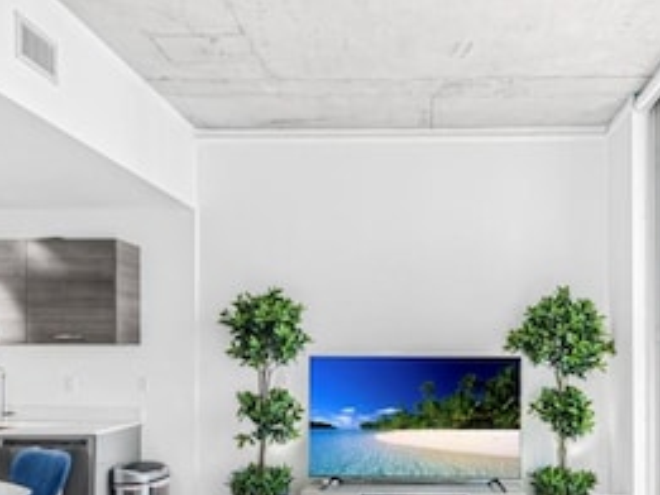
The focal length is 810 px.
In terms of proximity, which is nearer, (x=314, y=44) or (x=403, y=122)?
(x=314, y=44)

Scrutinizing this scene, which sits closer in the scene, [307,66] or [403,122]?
[307,66]

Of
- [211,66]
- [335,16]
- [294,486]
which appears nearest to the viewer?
[335,16]

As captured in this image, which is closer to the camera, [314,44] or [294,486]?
[314,44]

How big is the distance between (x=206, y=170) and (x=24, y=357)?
1757 millimetres

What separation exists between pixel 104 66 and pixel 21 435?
221cm

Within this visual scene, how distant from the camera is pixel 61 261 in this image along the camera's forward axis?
5364 millimetres

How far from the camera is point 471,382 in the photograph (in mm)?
4914

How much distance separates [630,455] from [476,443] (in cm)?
93

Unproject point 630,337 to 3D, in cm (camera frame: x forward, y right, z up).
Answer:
(463, 180, -53)

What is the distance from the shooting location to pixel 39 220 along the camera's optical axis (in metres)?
5.74

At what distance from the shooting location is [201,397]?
17.9 ft

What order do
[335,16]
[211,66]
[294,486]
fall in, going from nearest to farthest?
[335,16] < [211,66] < [294,486]

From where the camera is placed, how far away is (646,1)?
3.46m

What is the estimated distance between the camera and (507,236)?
5321mm

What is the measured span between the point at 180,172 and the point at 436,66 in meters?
1.88

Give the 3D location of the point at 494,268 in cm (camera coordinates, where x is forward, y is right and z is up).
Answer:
(531, 110, -15)

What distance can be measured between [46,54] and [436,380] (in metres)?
2.79

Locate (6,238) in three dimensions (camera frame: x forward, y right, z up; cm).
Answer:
(559, -210, 3)

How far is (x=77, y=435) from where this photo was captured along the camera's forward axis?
482cm

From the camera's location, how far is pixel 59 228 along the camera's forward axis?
5708mm

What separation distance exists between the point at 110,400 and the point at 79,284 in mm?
831

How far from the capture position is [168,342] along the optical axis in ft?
18.2
